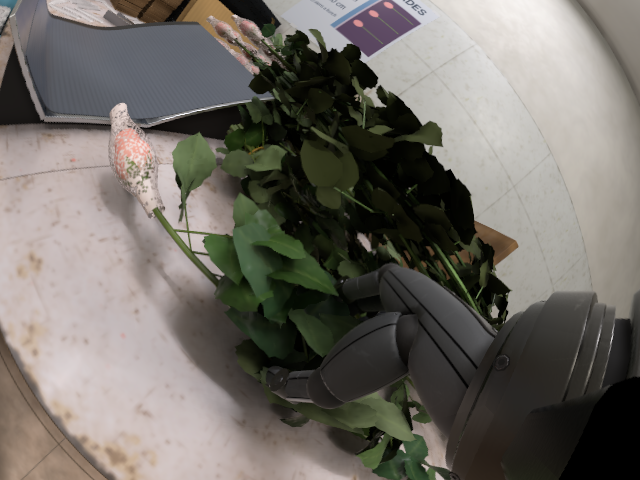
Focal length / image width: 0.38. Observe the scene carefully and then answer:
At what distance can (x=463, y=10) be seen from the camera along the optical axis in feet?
1.74

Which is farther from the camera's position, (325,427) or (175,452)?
(325,427)

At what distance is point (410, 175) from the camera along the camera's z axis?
205 millimetres

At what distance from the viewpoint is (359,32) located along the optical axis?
2.140 ft

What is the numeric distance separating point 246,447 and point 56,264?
0.15m

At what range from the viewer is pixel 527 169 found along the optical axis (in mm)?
644

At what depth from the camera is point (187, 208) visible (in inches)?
8.00

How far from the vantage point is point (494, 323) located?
0.21m

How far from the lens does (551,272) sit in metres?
0.70

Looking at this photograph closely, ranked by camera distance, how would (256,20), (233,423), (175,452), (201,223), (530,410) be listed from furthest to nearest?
(256,20)
(201,223)
(233,423)
(175,452)
(530,410)

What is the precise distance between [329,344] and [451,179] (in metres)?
0.18

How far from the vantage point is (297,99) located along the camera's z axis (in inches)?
8.78

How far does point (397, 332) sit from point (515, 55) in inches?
45.12

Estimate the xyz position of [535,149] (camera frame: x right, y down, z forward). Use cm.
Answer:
(80.3, -33.7, 61.5)

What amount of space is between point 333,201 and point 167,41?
394mm

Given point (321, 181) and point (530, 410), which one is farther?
point (321, 181)

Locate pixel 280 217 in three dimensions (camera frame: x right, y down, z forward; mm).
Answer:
(-43, -24, 261)

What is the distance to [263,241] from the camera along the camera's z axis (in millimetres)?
115

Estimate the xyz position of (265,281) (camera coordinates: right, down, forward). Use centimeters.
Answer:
(-2.5, 1.9, 10.7)

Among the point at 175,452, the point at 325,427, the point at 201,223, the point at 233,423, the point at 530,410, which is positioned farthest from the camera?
the point at 201,223

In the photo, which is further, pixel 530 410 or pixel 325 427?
pixel 325 427

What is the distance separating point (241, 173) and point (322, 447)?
25.1 cm

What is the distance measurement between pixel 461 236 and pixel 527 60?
103.2 cm
